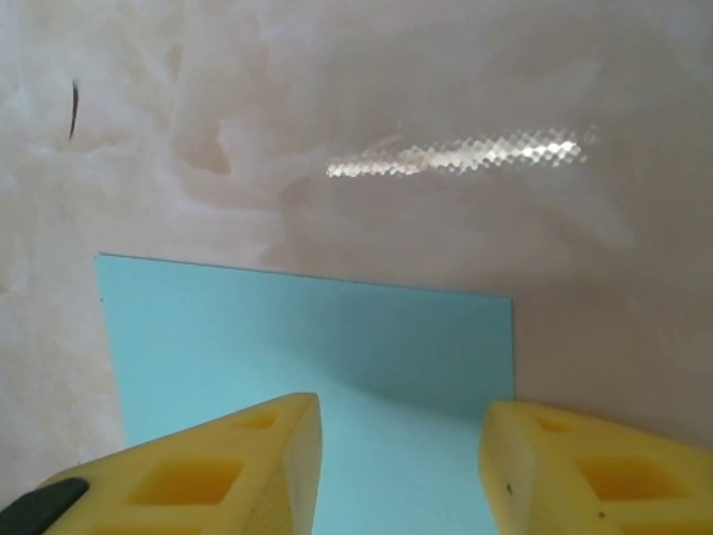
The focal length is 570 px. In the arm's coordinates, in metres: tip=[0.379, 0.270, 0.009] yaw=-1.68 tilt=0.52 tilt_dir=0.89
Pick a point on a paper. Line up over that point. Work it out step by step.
Paper: pixel (406, 366)
Where the gripper would land: (422, 408)
Gap right in the image: about -0.003 m
Gap up in the image: about 0.007 m
Image right, in the arm's axes = (cos(yaw), sin(yaw)) = (cos(-1.68), sin(-1.68)) = (-0.109, -0.994)
Image up, in the arm's axes = (-sin(yaw), cos(yaw)) = (0.994, -0.109)
Move = gap right * image right + gap up * image up = -0.003 * (-0.109, -0.994) + 0.007 * (0.994, -0.109) = (0.007, 0.002) m
Target = tip + move = (0.379, 0.270) + (0.007, 0.002) = (0.386, 0.272) m
Length of the move = sqrt(0.007^2 + 0.002^2) = 0.007 m
Lined up before moving (within 0.02 m)? 0.007 < 0.02, so yes
